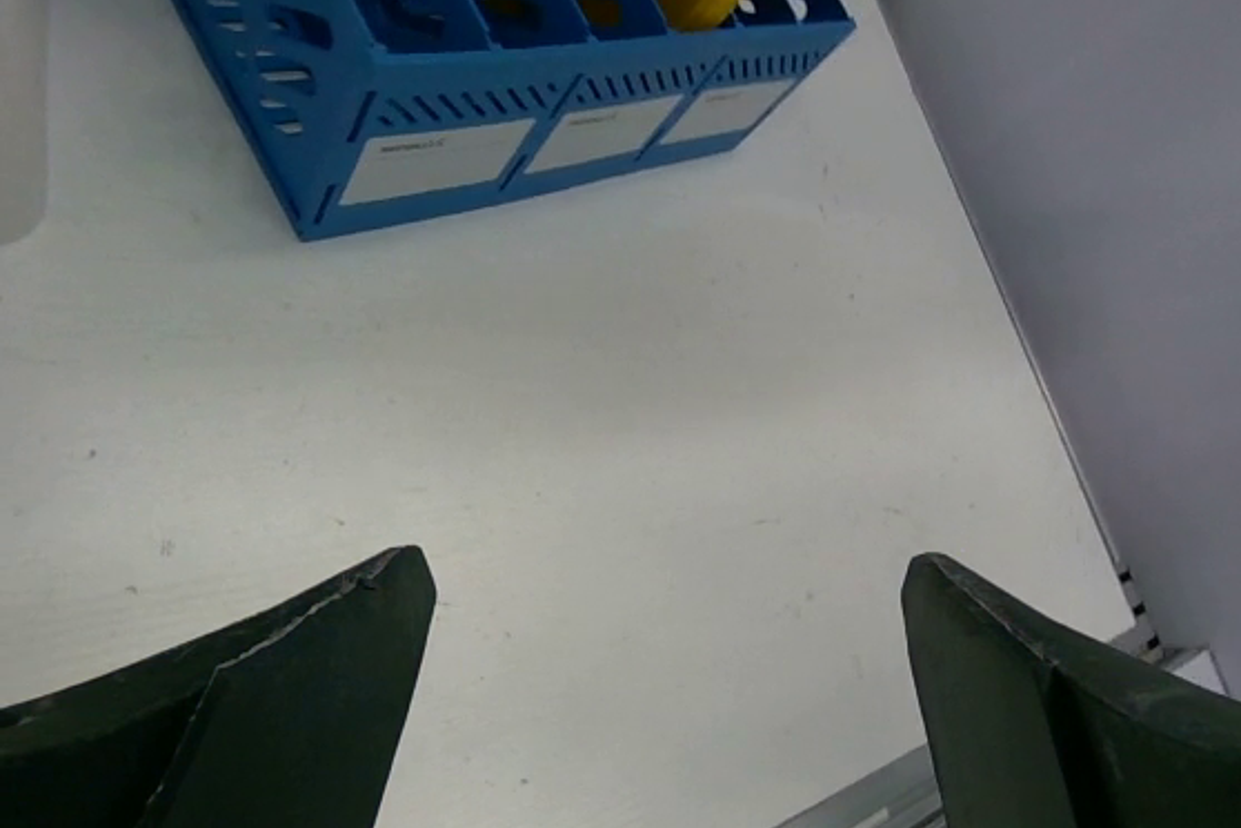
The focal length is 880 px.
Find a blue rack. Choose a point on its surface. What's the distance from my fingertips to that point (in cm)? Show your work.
Where the fingertips would meet: pixel (663, 570), depth ~ 14.9 cm
Blue rack: pixel (412, 74), depth ~ 33.2 cm
Forward = object depth - fingertip depth = 33.2 - 14.9 = 18.3 cm
Right of the fingertips ~ -10.3 cm
Down from the fingertips ~ -16.9 cm
Total distance = sqrt(forward**2 + right**2 + down**2) = sqrt(18.3**2 + (-10.3)**2 + (-16.9)**2) = 27.0 cm
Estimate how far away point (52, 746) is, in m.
0.07
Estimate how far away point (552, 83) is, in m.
0.39
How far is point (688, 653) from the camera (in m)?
0.46
